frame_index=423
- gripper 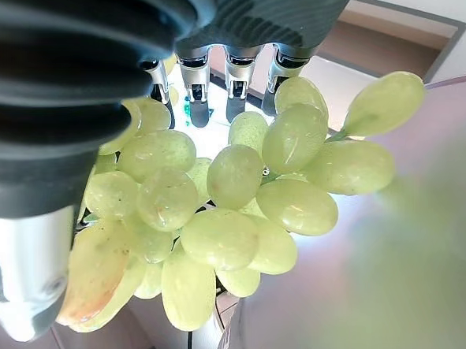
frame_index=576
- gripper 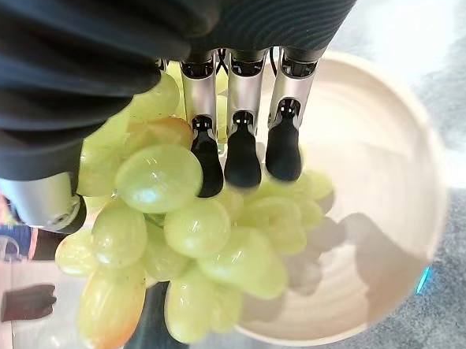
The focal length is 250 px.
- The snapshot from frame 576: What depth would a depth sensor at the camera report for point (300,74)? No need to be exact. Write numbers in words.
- Eleven centimetres.
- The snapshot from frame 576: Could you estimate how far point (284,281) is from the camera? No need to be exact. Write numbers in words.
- Thirteen centimetres.
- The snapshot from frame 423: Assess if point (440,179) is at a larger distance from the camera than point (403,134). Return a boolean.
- False
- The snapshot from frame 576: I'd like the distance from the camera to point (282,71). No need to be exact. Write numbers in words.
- Twelve centimetres.
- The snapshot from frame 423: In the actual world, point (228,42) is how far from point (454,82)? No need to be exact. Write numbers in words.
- Nine centimetres.
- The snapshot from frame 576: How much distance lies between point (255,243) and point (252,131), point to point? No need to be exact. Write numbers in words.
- Five centimetres.
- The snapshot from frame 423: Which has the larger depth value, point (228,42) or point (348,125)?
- Point (348,125).
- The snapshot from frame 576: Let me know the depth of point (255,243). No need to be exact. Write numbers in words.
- Ten centimetres.
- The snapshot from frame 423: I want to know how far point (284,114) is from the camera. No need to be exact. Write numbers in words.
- Nine centimetres.
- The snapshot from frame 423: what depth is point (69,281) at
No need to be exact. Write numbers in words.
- Six centimetres.
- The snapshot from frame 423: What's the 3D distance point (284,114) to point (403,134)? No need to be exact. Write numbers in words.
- Five centimetres.
